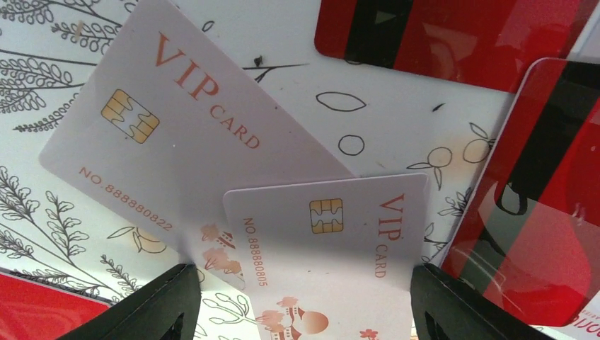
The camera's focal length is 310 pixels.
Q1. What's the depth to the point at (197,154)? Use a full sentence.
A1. From the viewpoint of this photo, the point at (197,154) is 7.6cm away.

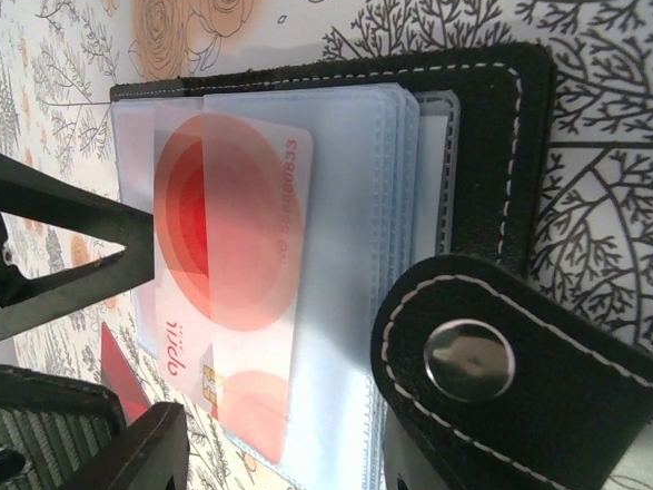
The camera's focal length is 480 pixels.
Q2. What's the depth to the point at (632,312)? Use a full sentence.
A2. From the viewpoint of this photo, the point at (632,312) is 6.8cm away.

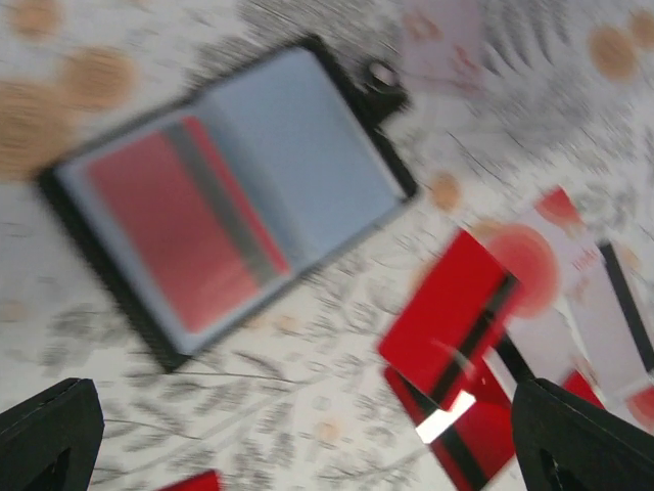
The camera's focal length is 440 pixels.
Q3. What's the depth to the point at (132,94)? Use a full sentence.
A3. From the viewpoint of this photo, the point at (132,94) is 20.2cm away.

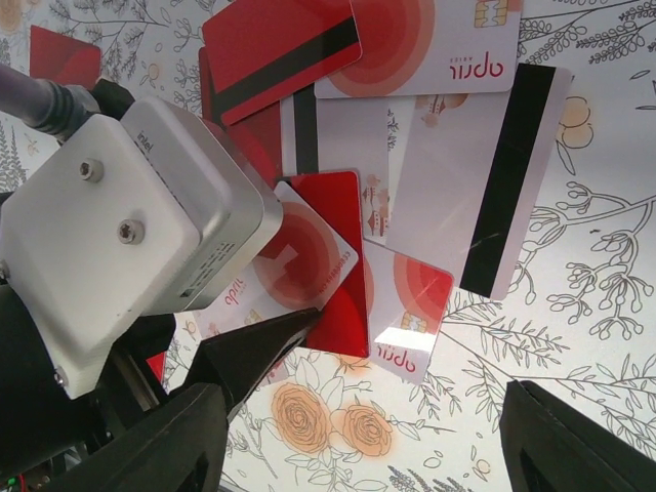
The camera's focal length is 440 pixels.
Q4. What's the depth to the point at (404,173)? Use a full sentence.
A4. From the viewpoint of this photo, the point at (404,173) is 18.0cm away.

